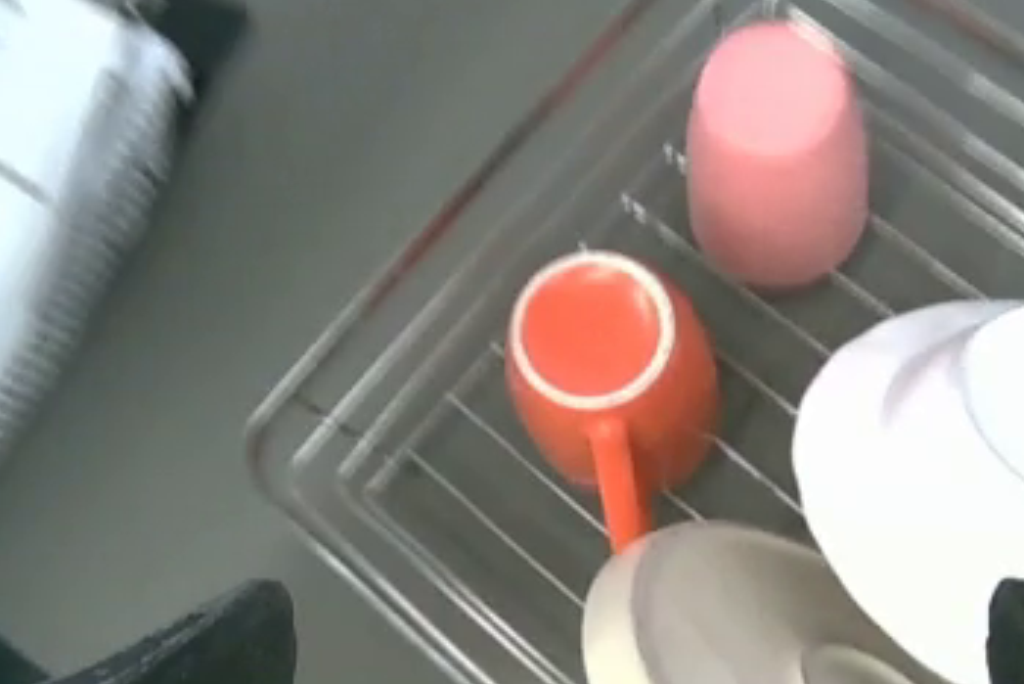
1. If the image were displayed upside down on a monitor, which of the pink tumbler or the orange mug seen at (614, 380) would a viewer see further up the screen?
The orange mug.
2. If a divider were set up midway between the pink tumbler and the orange mug, which compartment would the pink tumbler end up in, from the camera's view: right or left?
Right.
3. In this photo, which edge of the orange mug faces toward the pink tumbler: right or left?
Right.
